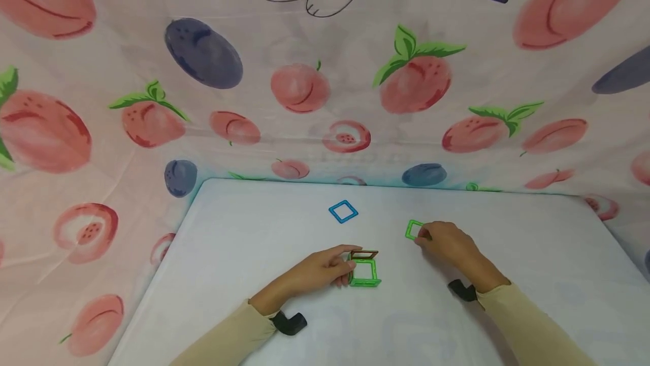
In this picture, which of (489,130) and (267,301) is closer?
(267,301)

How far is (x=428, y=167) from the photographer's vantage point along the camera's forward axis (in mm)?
565

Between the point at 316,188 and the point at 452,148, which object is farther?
the point at 316,188

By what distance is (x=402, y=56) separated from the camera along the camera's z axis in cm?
33.8

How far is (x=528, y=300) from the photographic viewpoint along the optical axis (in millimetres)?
361

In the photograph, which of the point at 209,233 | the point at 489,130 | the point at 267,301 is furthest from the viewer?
the point at 209,233

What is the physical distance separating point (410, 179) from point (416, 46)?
1.164 ft

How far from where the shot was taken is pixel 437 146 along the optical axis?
19.45 inches

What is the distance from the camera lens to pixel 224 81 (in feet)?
1.240

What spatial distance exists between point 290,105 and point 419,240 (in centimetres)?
41.3

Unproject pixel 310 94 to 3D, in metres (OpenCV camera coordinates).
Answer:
(-0.022, -0.162, 0.400)

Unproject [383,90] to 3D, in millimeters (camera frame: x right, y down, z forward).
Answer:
(96, -165, 389)

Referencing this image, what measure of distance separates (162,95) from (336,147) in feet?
1.094

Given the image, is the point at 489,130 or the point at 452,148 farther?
the point at 452,148

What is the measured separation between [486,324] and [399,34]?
54.9 centimetres

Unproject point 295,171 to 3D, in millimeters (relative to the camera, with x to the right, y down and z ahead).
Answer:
(-70, -34, 606)

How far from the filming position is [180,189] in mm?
576

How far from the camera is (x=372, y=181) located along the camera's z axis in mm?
631

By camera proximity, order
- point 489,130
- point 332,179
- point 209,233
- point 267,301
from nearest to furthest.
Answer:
1. point 267,301
2. point 489,130
3. point 209,233
4. point 332,179

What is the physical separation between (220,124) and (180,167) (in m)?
0.190

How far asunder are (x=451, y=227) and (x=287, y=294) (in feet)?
1.113

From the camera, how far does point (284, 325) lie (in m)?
0.408

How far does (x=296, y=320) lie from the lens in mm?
420
